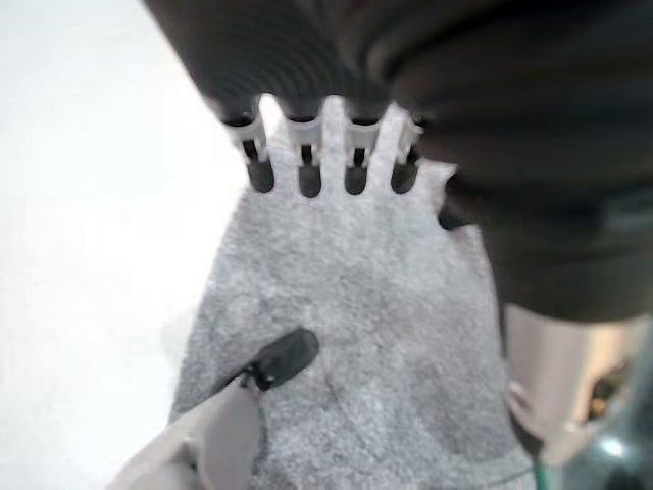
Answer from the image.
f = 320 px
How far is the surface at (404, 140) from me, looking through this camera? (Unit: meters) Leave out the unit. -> 0.126
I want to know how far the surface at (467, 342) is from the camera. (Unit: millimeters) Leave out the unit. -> 600
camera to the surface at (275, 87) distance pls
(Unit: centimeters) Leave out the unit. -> 8.4
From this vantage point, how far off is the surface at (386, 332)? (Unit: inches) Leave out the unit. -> 23.3
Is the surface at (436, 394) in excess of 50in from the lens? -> No
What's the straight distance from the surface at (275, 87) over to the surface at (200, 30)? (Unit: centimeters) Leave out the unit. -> 2.4
